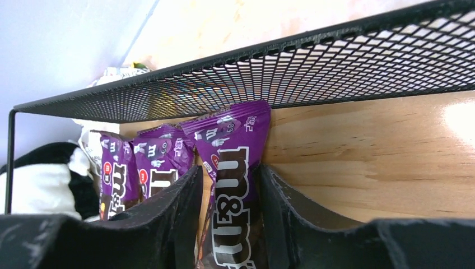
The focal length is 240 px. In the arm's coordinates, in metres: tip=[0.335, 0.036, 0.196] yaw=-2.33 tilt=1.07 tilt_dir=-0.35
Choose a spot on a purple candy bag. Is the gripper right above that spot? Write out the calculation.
Purple candy bag: at (163, 153)
Going straight down, the gripper lands at: (231, 169)
Offset right in the image: about -0.056 m
Offset up in the image: about 0.009 m
Image right, in the arm's axes = (cos(yaw), sin(yaw)) = (cos(-2.33), sin(-2.33)) = (-0.688, -0.725)
Image up, in the arm's axes = (-sin(yaw), cos(yaw)) = (0.725, -0.688)
Move = offset right * image right + offset up * image up = -0.056 * (-0.688, -0.725) + 0.009 * (0.725, -0.688) = (0.045, 0.034) m
Target = tip + move = (0.335, 0.036) + (0.045, 0.034) = (0.380, 0.070) m
Distance to move = sqrt(0.045^2 + 0.034^2) = 0.056 m
Lined up (within 0.02 m)? 0.056 >= 0.02, so no
